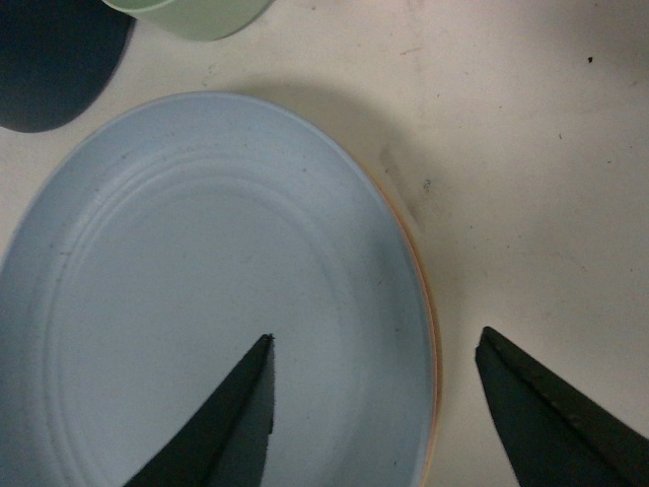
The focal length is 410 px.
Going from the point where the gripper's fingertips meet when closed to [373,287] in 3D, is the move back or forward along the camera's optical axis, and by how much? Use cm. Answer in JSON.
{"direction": "forward", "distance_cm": 6.0}

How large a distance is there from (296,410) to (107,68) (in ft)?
0.82

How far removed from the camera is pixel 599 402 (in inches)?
5.53

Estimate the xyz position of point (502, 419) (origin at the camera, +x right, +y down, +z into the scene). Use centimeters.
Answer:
(3.9, 3.8, 8.8)

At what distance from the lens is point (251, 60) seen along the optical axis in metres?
0.23

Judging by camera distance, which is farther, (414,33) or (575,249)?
(414,33)

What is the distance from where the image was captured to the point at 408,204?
0.18 meters

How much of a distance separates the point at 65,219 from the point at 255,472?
0.650ft

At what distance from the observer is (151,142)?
20.6 cm

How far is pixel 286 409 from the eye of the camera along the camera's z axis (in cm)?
17.7

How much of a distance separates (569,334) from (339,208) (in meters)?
0.10

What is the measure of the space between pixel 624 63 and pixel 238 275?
0.18m

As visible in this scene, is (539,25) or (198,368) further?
(198,368)

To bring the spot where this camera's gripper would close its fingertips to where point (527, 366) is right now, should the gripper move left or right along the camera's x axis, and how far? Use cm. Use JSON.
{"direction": "right", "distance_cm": 3.4}

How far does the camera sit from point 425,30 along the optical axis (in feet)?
0.61

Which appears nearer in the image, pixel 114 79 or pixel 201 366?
pixel 201 366

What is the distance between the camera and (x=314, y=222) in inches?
7.16

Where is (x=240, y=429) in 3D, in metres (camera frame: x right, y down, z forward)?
(-0.015, 0.033, 0.073)

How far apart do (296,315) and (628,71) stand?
0.16 m

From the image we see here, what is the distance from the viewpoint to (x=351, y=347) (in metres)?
0.17

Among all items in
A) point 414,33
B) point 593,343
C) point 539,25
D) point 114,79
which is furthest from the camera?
point 114,79

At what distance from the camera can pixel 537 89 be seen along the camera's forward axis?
165 mm

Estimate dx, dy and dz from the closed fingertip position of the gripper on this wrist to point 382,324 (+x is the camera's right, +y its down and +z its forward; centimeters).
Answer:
(1.5, 0.7, 5.7)

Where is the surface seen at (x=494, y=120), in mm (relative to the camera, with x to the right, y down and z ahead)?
(72, -54, 170)

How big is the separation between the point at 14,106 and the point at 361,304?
0.825 feet

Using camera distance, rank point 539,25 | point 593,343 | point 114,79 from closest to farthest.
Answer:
point 593,343
point 539,25
point 114,79

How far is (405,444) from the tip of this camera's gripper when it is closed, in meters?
0.06
